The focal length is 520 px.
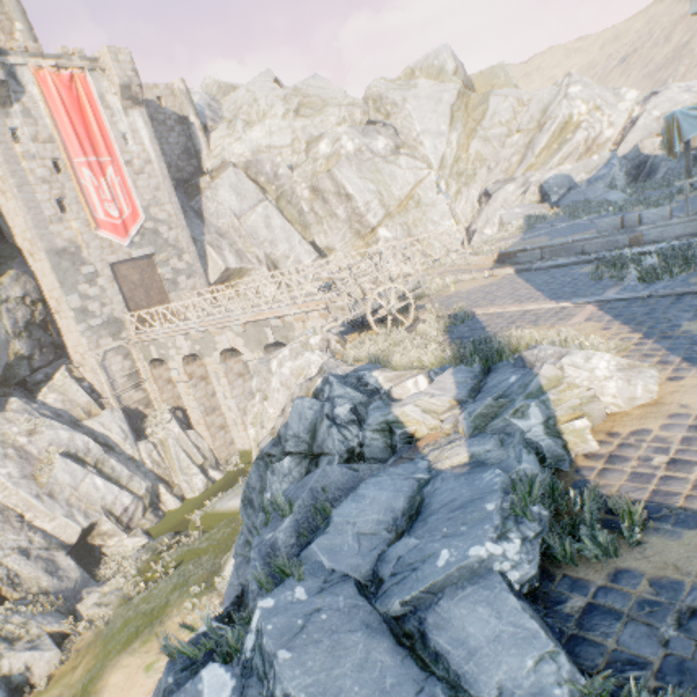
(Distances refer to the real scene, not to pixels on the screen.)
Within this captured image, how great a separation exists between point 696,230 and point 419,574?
1609cm

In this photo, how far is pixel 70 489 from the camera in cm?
2284

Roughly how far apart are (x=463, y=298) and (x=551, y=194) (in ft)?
67.4

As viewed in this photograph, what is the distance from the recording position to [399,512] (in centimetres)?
463

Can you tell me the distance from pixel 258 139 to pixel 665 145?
27.7 metres

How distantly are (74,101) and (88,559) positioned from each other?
22751 mm

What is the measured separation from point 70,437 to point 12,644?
31.5 feet

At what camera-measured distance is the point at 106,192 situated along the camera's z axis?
28610 millimetres

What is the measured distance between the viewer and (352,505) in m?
4.84

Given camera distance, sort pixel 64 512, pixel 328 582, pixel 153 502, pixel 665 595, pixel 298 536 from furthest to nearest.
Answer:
pixel 153 502 > pixel 64 512 > pixel 298 536 > pixel 328 582 > pixel 665 595

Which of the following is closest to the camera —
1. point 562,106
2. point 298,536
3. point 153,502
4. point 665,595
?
point 665,595

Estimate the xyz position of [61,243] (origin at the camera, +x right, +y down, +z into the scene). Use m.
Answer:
(-14.43, -5.16, 26.56)

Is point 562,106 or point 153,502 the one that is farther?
point 562,106

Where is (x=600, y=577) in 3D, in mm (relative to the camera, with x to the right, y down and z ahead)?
(1775, 1624, 3569)

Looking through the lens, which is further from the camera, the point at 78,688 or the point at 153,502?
the point at 153,502

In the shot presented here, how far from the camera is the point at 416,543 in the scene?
4033 mm

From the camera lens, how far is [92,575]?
2175 centimetres

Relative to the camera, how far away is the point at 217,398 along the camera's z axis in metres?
28.9

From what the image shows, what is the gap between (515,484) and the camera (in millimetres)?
4254

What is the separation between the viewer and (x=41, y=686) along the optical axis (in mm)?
15627

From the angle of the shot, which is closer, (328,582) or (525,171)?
(328,582)

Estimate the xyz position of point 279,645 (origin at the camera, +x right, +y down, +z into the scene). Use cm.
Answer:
(-45, 191, 319)

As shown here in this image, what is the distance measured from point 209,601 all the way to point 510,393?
1358 cm
